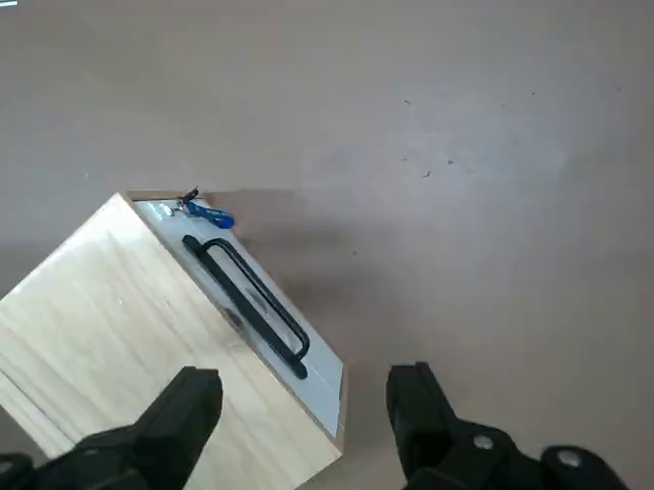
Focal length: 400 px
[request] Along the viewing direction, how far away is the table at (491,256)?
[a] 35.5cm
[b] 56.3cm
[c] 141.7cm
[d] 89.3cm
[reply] [b] 56.3cm
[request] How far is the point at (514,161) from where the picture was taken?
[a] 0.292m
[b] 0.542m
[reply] [b] 0.542m
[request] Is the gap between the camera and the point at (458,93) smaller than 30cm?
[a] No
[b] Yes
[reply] [a] No
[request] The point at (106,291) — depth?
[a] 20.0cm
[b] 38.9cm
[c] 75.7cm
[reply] [b] 38.9cm
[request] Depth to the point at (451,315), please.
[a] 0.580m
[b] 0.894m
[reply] [a] 0.580m
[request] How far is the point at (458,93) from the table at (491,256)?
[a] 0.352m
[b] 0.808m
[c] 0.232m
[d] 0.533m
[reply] [c] 0.232m
